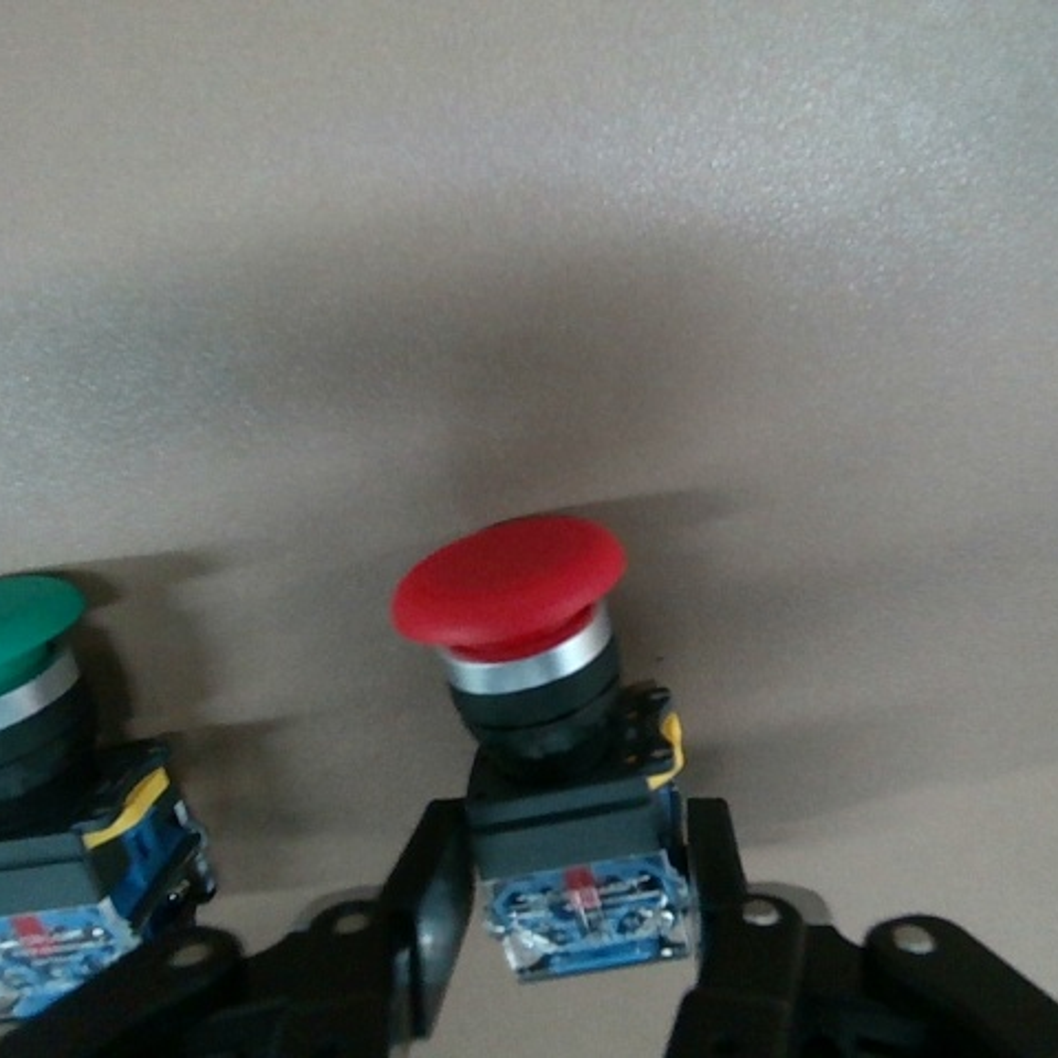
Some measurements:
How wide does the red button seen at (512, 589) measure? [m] 0.039
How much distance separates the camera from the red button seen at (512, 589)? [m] 0.135
